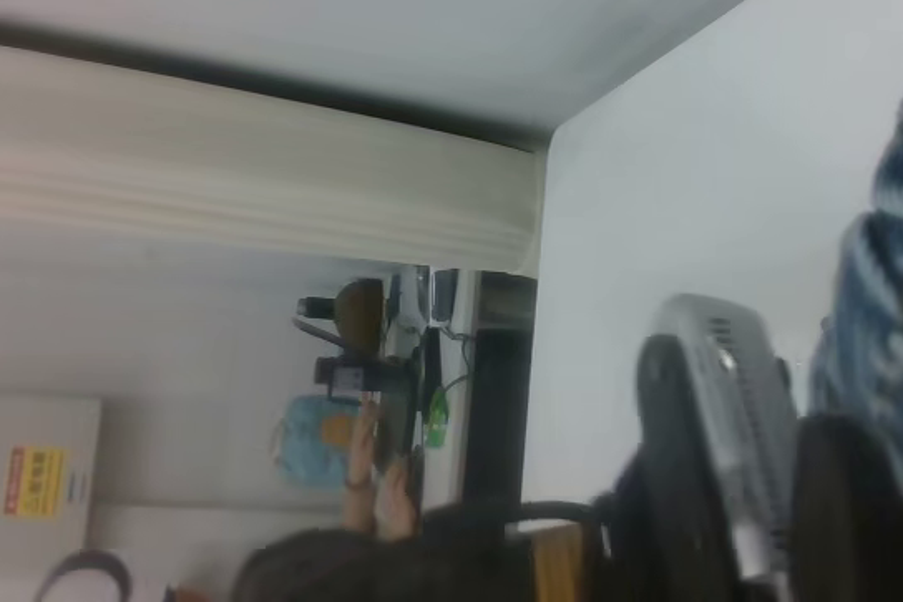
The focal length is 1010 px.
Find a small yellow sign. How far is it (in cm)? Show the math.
Pixel: (35, 468)
Edge pixels: (30, 518), (38, 448)
Size in pixels = √((38 − 30)² + (518 − 448)²) = 70 px
Physical size ≈ 24.0 cm
Depth = focal length × physical size ÷ size in pixels = 1010 × 24.0 ÷ 70 = 346.3 cm
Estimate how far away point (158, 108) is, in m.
1.09
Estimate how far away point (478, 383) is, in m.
1.94
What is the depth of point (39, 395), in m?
3.51
